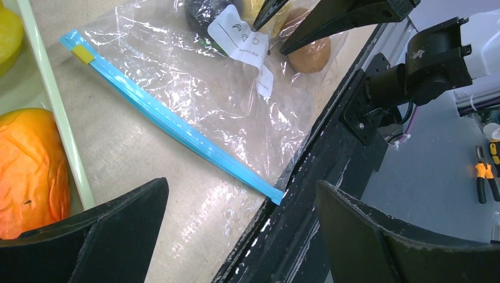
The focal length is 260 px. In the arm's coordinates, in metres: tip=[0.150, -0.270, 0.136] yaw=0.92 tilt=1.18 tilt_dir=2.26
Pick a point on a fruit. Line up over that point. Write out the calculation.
Fruit: at (33, 166)
Where the gripper would land: (183, 197)
Offset right in the image ≈ -0.110 m
Offset up in the image ≈ 0.011 m
Image right, in the arm's axes = (cos(yaw), sin(yaw)) = (cos(0.92), sin(0.92)) = (0.606, 0.796)
Image up, in the arm's axes = (-sin(yaw), cos(yaw)) = (-0.796, 0.606)
Move = offset right × image right + offset up × image up = -0.110 × (0.606, 0.796) + 0.011 × (-0.796, 0.606) = (-0.075, -0.081) m
New position = tip + move = (0.150, -0.270) + (-0.075, -0.081) = (0.075, -0.351) m
Distance to move = √((-0.075)² + (-0.081)²) = 0.110 m
Lined up before the move (within 0.02 m)? 0.110 ≥ 0.02, so no
